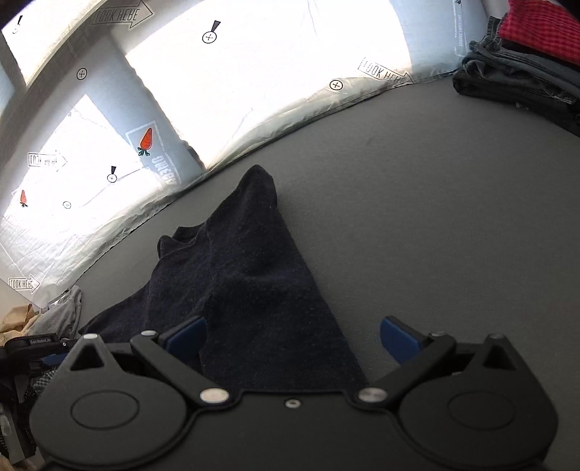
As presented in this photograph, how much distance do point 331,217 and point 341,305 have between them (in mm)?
128

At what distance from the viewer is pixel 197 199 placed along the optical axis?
1.825 ft

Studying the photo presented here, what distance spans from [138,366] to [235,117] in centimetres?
57.3

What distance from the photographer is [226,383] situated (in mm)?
201

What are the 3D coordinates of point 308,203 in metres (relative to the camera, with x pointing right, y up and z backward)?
(0.016, 0.068, -0.380)

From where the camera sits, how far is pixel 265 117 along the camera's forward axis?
0.557 metres

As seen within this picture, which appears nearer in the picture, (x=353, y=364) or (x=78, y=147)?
(x=353, y=364)

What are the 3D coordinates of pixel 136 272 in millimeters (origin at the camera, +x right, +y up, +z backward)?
(-331, -43, -488)

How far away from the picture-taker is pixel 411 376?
0.209 ft

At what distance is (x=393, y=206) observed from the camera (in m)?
0.308

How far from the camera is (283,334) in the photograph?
0.707 ft

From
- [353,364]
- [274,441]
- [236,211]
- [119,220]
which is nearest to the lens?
[274,441]

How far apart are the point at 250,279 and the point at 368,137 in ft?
1.088

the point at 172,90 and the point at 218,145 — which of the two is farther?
the point at 218,145

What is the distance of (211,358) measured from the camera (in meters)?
0.223

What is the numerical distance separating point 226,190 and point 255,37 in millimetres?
331

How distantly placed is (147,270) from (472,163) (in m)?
0.576

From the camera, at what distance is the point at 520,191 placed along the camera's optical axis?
233 millimetres

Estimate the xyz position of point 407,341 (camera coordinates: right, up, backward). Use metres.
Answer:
(0.045, -0.036, -0.099)

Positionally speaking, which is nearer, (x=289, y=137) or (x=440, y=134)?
(x=440, y=134)

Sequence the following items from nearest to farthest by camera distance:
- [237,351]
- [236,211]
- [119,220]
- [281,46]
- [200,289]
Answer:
[237,351] < [200,289] < [236,211] < [281,46] < [119,220]

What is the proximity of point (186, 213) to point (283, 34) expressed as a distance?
1.421 feet

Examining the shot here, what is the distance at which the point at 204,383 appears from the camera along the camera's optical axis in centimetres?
6.2
